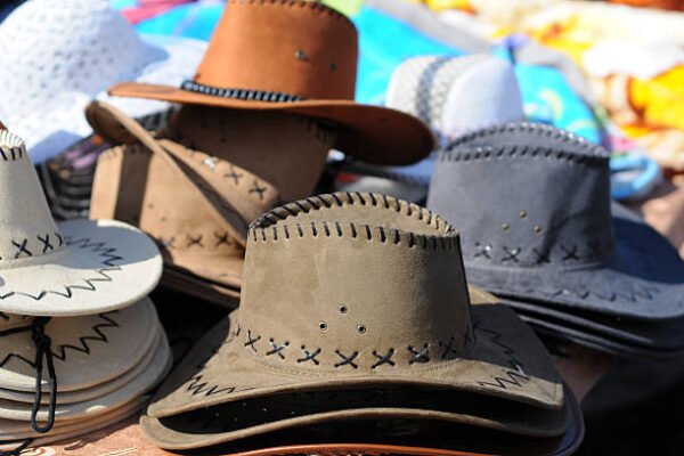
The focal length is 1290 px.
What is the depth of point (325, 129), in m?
1.344
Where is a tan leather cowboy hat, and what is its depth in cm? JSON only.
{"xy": [357, 336], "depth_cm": 100.0}
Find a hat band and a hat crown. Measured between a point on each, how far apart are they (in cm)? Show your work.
Hat band: pixel (241, 94), depth ≈ 127.6 cm
Hat crown: pixel (352, 286), depth ≈ 99.9 cm
Offset in the image plane ≈ 20.8 cm
Depth offset = 127.6 − 99.9 = 27.7 cm
Straight-line distance = √(offset in the image plane² + depth offset²) = √(20.8² + 27.7²) = 34.6 cm
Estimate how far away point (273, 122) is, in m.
1.302
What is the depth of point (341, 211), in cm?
105.4
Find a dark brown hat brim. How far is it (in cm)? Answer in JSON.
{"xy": [347, 114], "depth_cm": 130.3}
